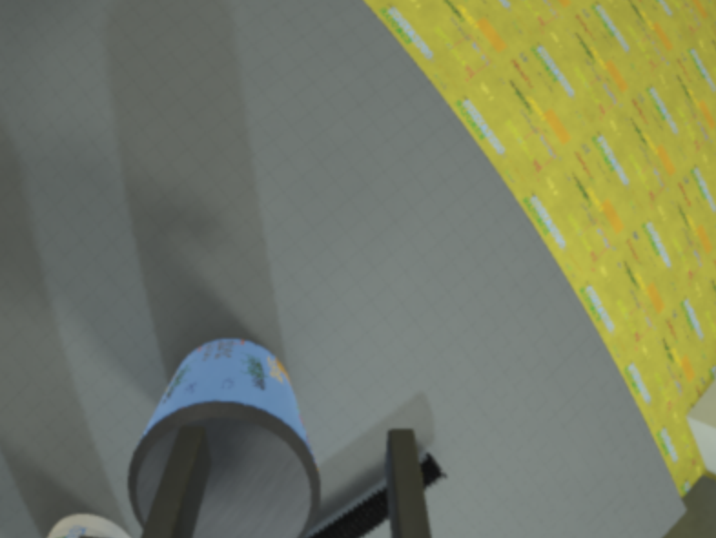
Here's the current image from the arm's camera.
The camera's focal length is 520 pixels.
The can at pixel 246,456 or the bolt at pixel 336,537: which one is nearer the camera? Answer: the can
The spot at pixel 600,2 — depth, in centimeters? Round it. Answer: 132 centimeters
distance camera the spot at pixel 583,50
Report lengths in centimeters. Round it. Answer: 131 centimeters
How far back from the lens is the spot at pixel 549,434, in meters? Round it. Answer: 0.32 meters
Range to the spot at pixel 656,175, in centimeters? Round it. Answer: 137 centimeters
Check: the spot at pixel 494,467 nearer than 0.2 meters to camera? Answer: no
